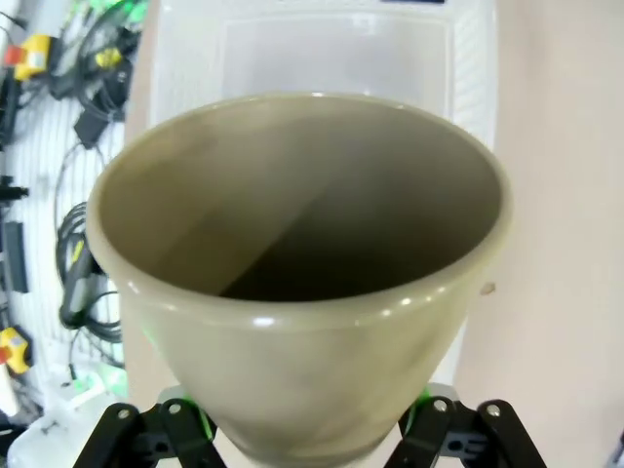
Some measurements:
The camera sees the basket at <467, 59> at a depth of 9.4 in.
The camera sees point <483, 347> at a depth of 10.7 in.
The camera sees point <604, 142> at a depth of 8.8 in.
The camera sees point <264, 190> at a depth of 4.6 in.
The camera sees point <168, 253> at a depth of 4.0 in.
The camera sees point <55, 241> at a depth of 20.9 in.
